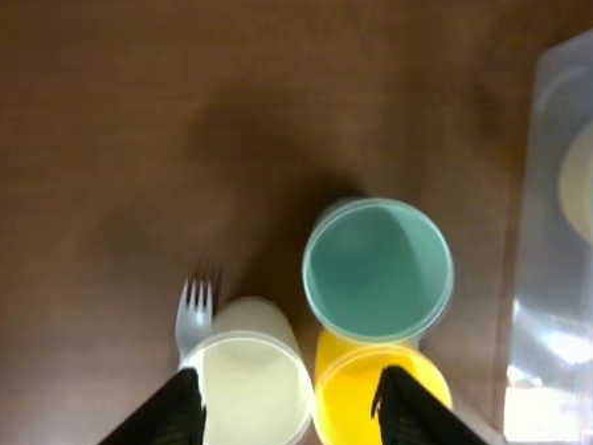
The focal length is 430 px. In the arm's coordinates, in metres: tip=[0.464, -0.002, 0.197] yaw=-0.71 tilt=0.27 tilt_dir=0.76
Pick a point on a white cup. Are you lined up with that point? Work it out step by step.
White cup: pixel (257, 390)
Spot straight below the gripper: (286, 229)
Offset right in the picture ≈ -0.017 m
Offset up in the picture ≈ -0.086 m
Picture right, in the arm's axes = (cos(yaw), sin(yaw)) = (cos(-0.71), sin(-0.71)) = (0.758, -0.652)
Picture up, in the arm's axes = (-sin(yaw), cos(yaw)) = (0.652, 0.758)
Move = offset right × picture right + offset up × picture up = -0.017 × (0.758, -0.652) + (-0.086) × (0.652, 0.758) = (-0.069, -0.054) m
Target = tip + move = (0.464, -0.002) + (-0.069, -0.054) = (0.395, -0.056) m
Distance to move = √((-0.069)² + (-0.054)²) = 0.088 m
Lined up (within 0.02 m)? 0.088 ≥ 0.02, so no
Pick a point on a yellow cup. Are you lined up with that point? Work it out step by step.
Yellow cup: pixel (344, 427)
Spot straight below the gripper: (286, 229)
Offset right in the picture ≈ 0.035 m
Offset up in the picture ≈ -0.108 m
Picture right, in the arm's axes = (cos(yaw), sin(yaw)) = (cos(-0.71), sin(-0.71)) = (0.758, -0.652)
Picture up, in the arm's axes = (-sin(yaw), cos(yaw)) = (0.652, 0.758)
Move = offset right × picture right + offset up × picture up = 0.035 × (0.758, -0.652) + (-0.108) × (0.652, 0.758) = (-0.044, -0.105) m
Target = tip + move = (0.464, -0.002) + (-0.044, -0.105) = (0.420, -0.107) m
Distance to move = √((-0.044)² + (-0.105)²) = 0.114 m
Lined up (within 0.02 m)? 0.114 ≥ 0.02, so no
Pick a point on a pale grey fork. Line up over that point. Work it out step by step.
Pale grey fork: pixel (195, 313)
Spot straight below the gripper: (286, 229)
Offset right in the picture ≈ -0.066 m
Offset up in the picture ≈ -0.060 m
Picture right, in the arm's axes = (cos(yaw), sin(yaw)) = (cos(-0.71), sin(-0.71)) = (0.758, -0.652)
Picture up, in the arm's axes = (-sin(yaw), cos(yaw)) = (0.652, 0.758)
Move = offset right × picture right + offset up × picture up = -0.066 × (0.758, -0.652) + (-0.060) × (0.652, 0.758) = (-0.089, -0.002) m
Target = tip + move = (0.464, -0.002) + (-0.089, -0.002) = (0.375, -0.004) m
Distance to move = √((-0.089)² + (-0.002)²) = 0.089 m
Lined up before moving (within 0.02 m)? 0.089 ≥ 0.02, so no
